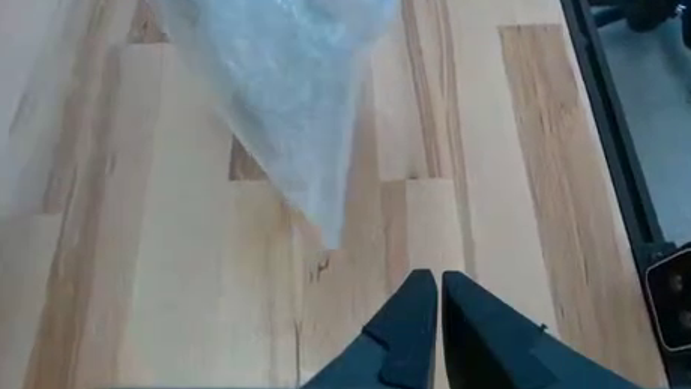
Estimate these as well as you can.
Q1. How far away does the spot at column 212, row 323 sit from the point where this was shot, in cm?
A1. 25.4 cm or so.

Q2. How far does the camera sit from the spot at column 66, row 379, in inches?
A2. Approximately 9.7 in.

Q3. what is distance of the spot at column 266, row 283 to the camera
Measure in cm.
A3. Estimated at 26.2 cm.

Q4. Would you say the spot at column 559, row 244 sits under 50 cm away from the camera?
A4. yes

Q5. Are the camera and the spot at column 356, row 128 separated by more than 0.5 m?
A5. no

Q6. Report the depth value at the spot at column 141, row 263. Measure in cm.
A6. Roughly 27.2 cm from the viewpoint.

